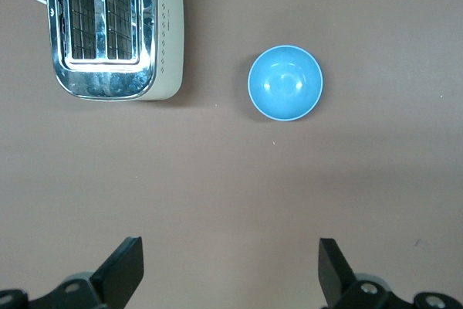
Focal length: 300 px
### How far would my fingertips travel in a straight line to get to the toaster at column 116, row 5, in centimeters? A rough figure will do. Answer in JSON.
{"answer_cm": 44}

